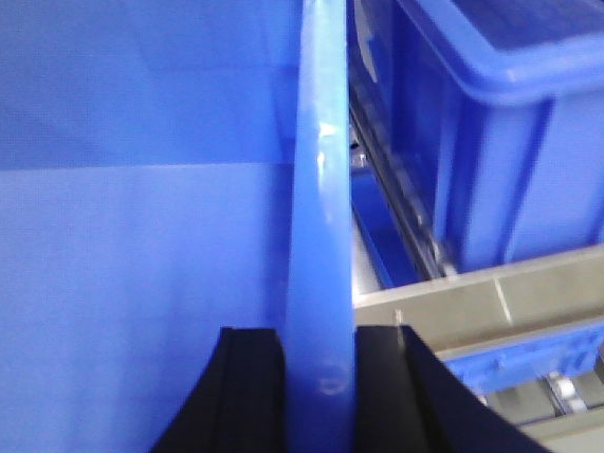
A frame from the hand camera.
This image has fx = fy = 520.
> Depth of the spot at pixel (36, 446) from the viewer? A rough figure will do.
about 0.26 m
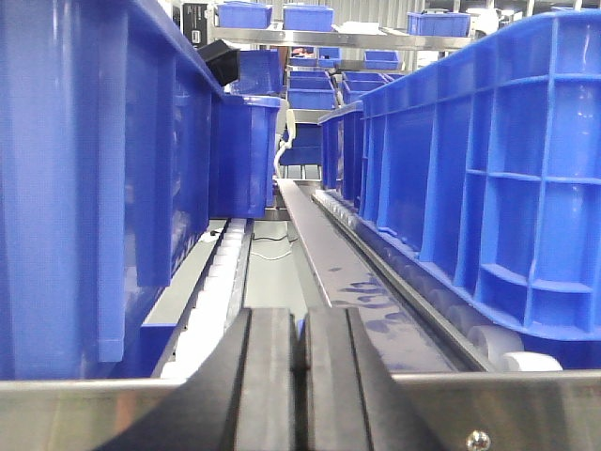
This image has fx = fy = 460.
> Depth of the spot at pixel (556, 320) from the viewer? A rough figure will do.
about 0.23 m
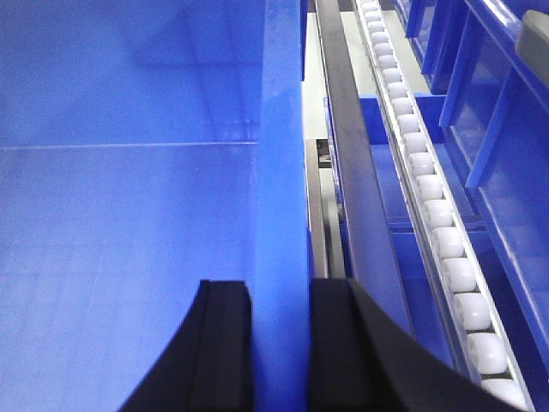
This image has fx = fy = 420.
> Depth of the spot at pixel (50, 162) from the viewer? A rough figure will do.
about 0.35 m
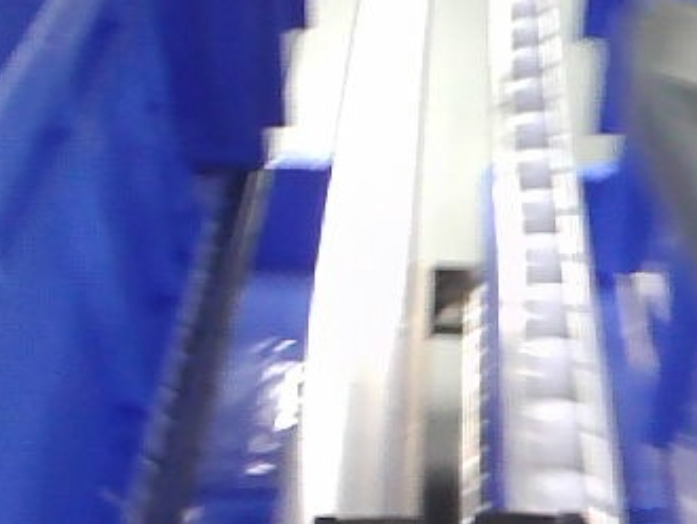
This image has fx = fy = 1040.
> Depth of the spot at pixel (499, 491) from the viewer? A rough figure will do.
about 0.39 m
